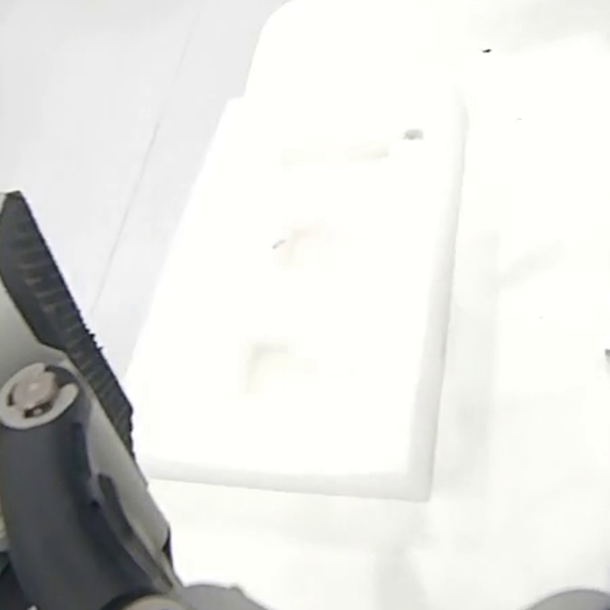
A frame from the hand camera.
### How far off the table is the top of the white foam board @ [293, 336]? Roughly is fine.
Measured up from the table, the highest point of the white foam board @ [293, 336] is at 0.04 meters.

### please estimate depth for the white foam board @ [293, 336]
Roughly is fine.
The white foam board @ [293, 336] lies at roughly 0.41 meters from the camera.

